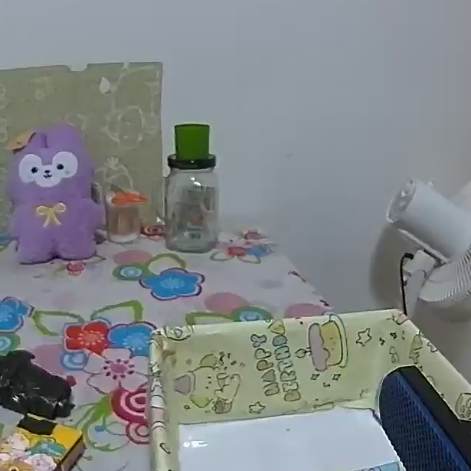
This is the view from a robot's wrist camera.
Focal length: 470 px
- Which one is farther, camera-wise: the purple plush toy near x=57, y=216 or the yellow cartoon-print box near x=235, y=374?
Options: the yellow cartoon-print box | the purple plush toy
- the purple plush toy
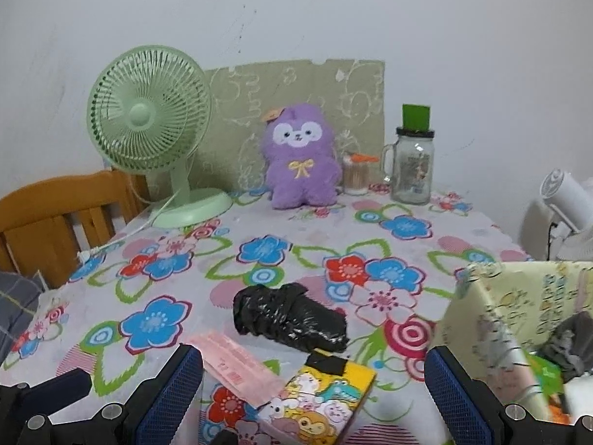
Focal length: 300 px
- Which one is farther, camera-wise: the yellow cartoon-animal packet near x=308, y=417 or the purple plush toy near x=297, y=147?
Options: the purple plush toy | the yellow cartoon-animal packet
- the purple plush toy
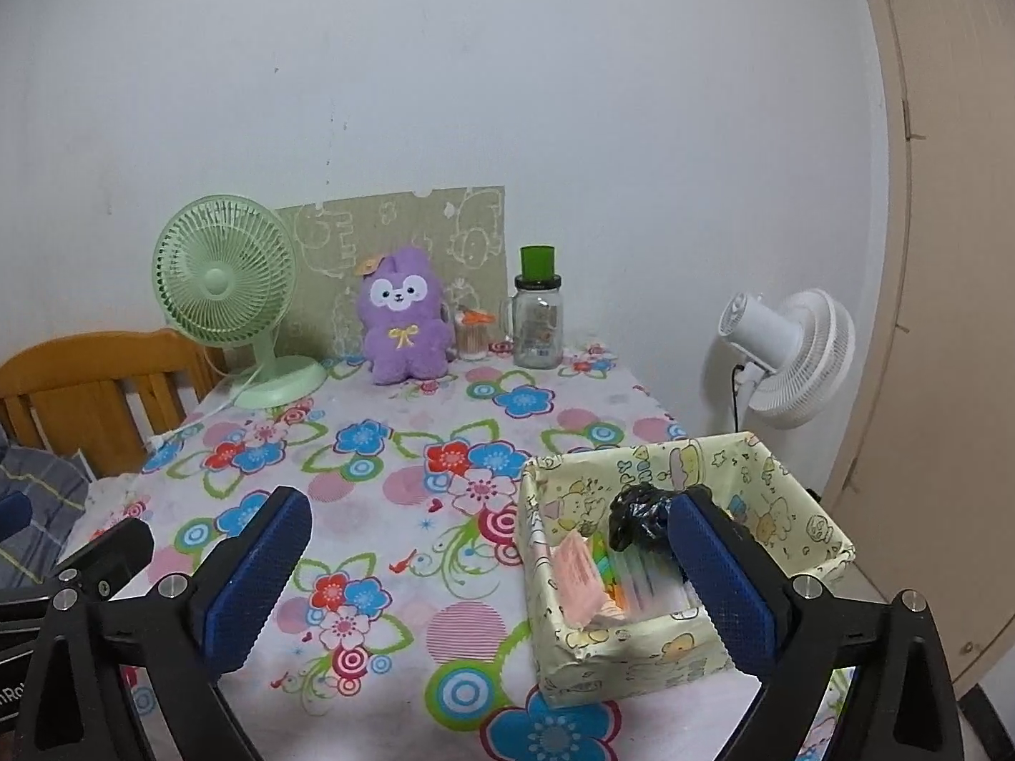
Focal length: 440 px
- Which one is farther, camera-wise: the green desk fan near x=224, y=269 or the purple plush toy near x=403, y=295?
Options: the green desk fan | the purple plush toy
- the purple plush toy
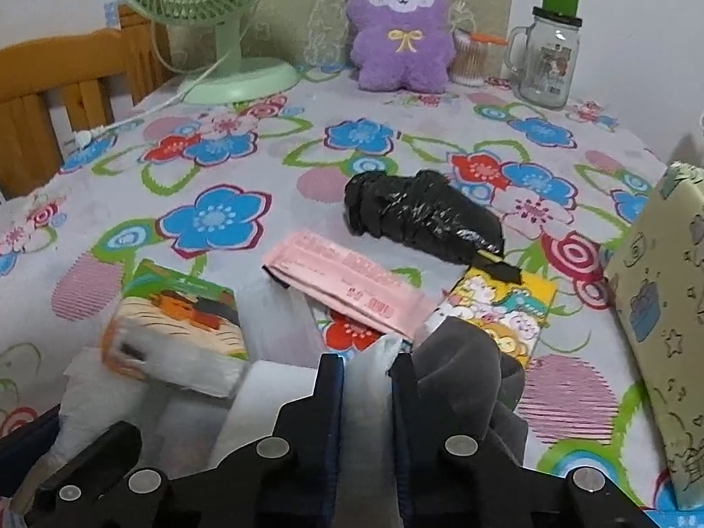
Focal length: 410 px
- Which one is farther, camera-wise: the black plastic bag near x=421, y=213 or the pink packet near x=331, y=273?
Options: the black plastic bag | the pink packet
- the black plastic bag
